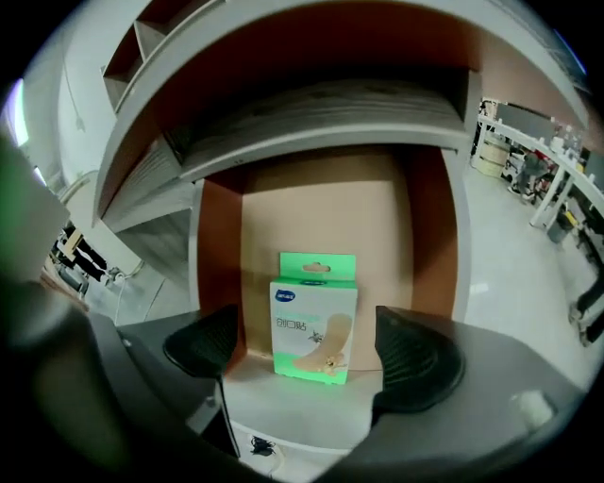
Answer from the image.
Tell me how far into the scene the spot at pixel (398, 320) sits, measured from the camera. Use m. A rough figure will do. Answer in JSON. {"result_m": 0.05}
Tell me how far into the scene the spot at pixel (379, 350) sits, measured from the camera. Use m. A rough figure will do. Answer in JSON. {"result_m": 0.07}
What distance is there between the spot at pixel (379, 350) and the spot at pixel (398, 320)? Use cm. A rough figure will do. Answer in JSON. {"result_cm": 3}
